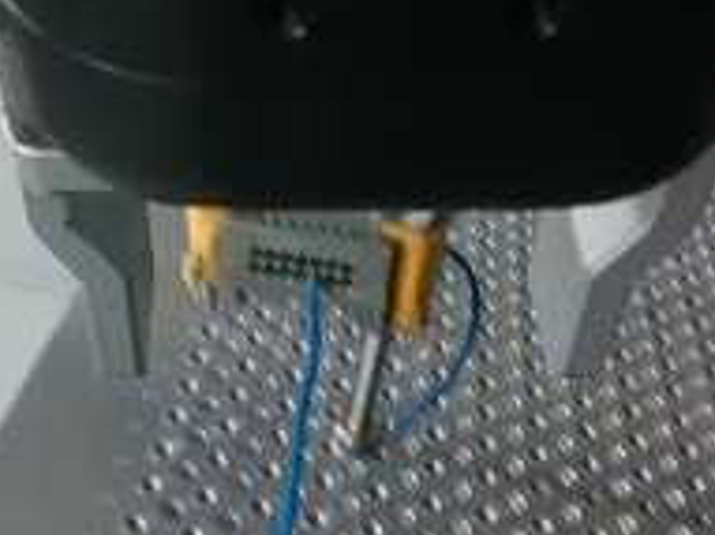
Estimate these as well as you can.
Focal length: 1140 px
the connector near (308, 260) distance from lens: 284 mm
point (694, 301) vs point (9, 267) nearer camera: Point (694, 301)
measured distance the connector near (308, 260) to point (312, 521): 153 mm
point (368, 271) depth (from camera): 281 mm
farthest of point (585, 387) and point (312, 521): Point (585, 387)
